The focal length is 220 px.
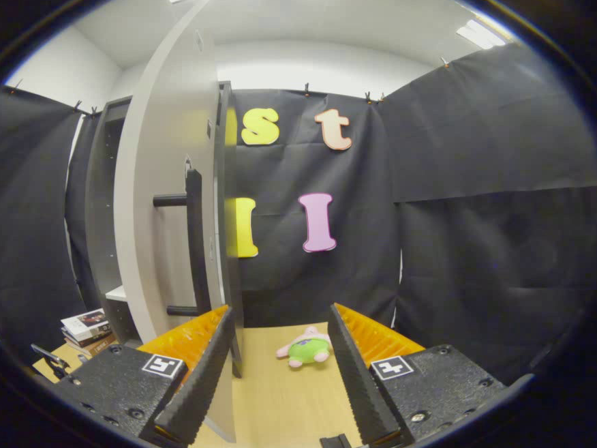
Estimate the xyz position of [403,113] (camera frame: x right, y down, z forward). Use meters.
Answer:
(0.525, -0.604, 0.850)

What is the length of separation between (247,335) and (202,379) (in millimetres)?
905

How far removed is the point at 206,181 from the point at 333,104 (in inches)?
39.05

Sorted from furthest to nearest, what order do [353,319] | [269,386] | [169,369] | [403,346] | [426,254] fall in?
[426,254] > [269,386] > [353,319] > [403,346] > [169,369]

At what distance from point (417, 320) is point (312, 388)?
25.41 inches

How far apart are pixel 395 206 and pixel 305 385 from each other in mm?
947

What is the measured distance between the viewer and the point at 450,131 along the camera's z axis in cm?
62.8

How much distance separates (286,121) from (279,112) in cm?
7.6

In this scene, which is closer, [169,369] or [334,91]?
[169,369]

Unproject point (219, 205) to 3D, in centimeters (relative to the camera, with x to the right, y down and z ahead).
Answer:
(-16.8, -4.5, 44.6)

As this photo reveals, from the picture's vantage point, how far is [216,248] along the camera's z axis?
459mm

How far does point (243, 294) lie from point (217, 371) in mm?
925

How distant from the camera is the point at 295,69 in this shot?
102.0cm

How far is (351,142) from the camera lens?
1019 millimetres

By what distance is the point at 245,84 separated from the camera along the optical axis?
985 mm

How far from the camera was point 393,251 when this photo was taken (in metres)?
1.007

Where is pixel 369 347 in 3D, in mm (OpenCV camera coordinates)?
(36, 69, 89)

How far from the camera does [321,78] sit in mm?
1030

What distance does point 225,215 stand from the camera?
469 millimetres

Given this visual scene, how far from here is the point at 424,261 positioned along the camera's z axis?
849 mm

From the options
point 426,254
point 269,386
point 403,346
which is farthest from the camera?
point 426,254

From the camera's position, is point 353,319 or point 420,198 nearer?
point 353,319

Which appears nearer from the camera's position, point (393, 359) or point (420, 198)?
point (393, 359)
